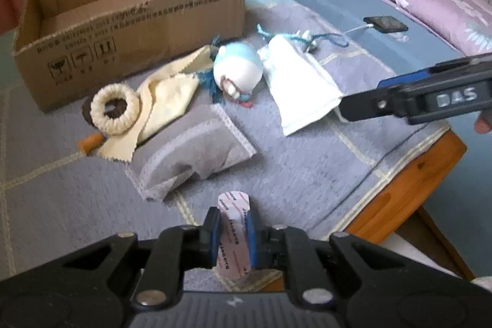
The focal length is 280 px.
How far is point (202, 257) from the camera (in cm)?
9.9
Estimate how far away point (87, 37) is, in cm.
22.1
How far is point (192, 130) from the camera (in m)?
0.207
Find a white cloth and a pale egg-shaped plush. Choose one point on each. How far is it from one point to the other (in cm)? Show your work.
White cloth: at (304, 91), depth ~ 23.8 cm
Pale egg-shaped plush: at (238, 64), depth ~ 24.1 cm
Gap across the image ~ 6.2 cm
Depth gap = 24.1 - 23.8 = 0.3 cm
Distance = sqrt(gap across the image**2 + depth gap**2) = sqrt(6.2**2 + 0.3**2) = 6.2 cm
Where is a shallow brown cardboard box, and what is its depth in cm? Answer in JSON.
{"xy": [92, 27], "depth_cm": 21.7}
